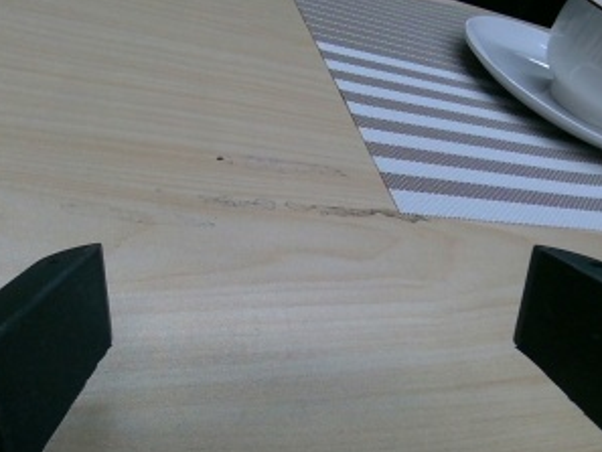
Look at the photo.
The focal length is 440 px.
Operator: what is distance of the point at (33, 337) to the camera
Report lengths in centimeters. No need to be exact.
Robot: 6
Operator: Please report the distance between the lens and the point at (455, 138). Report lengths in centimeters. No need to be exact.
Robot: 26
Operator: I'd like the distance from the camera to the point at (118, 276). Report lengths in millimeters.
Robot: 127
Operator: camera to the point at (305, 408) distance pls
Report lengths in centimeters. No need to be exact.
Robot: 12
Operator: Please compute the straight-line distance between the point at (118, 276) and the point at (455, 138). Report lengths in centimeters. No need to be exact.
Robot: 20
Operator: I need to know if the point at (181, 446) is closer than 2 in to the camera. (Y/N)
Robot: N
